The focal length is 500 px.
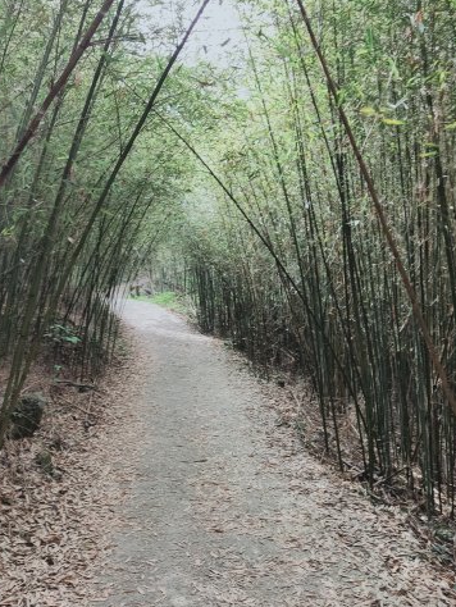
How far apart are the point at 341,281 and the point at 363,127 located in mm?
1245

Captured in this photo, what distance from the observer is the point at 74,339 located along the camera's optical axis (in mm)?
4950

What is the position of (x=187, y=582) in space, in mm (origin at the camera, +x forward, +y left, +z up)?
(2397, 190, -1295)

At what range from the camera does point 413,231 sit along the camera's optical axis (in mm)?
2644

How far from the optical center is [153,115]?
387 cm

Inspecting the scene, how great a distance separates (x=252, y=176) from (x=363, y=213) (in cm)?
149

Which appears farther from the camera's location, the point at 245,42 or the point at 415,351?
the point at 245,42

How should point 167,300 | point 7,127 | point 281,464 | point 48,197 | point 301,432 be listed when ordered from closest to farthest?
point 7,127 < point 48,197 < point 281,464 < point 301,432 < point 167,300

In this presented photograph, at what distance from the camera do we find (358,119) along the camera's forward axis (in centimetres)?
277

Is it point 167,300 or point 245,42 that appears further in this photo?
point 167,300

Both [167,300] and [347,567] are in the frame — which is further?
[167,300]

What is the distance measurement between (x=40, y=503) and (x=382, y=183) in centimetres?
277

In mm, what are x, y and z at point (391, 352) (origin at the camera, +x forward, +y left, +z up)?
(3494, -1115, -333)

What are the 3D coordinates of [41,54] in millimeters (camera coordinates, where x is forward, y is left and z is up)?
(2532, 980, 1310)

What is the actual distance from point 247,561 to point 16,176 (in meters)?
2.25

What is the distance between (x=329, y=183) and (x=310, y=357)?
1.86m

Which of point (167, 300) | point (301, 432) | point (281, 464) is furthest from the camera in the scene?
point (167, 300)

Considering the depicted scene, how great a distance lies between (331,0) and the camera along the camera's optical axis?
268 cm

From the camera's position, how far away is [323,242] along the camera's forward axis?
3.66 m

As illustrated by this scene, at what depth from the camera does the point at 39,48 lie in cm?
249

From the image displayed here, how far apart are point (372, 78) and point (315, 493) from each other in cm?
246

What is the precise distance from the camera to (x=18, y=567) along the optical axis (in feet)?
7.90

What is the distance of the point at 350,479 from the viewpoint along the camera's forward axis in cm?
347
